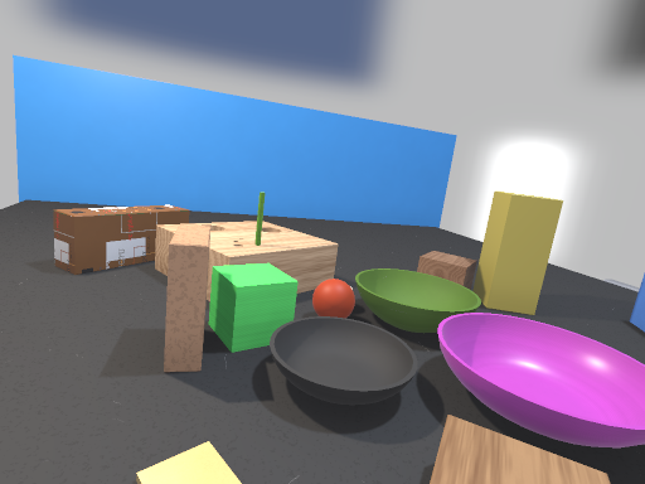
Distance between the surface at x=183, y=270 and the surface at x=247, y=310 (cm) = 6 centimetres
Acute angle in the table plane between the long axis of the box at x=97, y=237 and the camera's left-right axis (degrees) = 60 degrees
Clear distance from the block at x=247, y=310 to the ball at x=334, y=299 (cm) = 4 centimetres
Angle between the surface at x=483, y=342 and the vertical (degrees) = 45 degrees
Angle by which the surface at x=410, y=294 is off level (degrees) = 45 degrees
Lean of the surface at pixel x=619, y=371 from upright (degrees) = 30 degrees
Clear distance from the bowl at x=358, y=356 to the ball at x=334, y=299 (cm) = 3 centimetres
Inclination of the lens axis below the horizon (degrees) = 12 degrees
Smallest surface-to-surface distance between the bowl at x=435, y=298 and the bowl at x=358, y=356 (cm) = 4 centimetres
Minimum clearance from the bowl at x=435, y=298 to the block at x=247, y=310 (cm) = 7 centimetres
